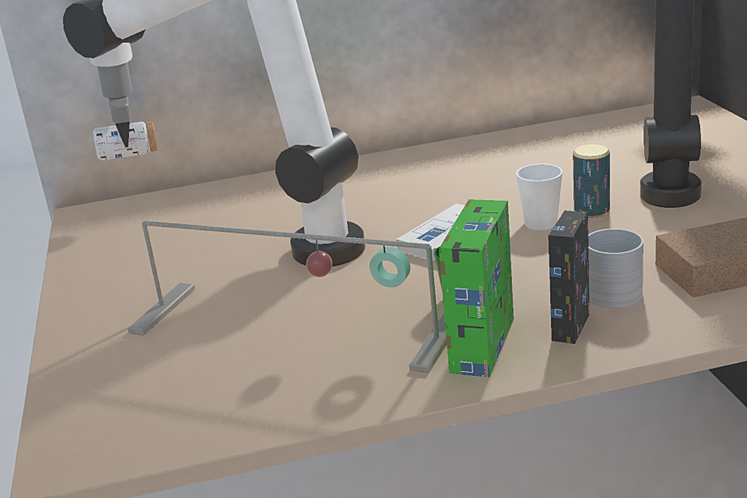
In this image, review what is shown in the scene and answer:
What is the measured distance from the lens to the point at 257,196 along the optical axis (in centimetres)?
215.6

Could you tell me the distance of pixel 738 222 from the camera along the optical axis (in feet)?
5.55

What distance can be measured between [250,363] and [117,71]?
702mm

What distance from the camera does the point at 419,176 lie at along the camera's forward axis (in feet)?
7.11

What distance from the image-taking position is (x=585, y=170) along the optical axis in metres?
1.85

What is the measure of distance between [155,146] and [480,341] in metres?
0.90

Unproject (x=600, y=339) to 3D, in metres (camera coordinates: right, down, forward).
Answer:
(0.334, 0.133, 1.513)

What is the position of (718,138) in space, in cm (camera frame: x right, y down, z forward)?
(73.3, -23.4, 218.3)

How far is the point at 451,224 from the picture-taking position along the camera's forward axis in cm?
187.1

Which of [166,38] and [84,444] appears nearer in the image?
[84,444]

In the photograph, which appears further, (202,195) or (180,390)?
(202,195)

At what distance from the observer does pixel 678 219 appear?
72.82 inches

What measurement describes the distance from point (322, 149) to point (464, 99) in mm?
657

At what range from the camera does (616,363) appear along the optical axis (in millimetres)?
1452

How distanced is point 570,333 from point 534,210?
15.58 inches

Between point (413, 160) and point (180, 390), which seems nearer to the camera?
point (180, 390)

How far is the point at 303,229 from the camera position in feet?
6.21
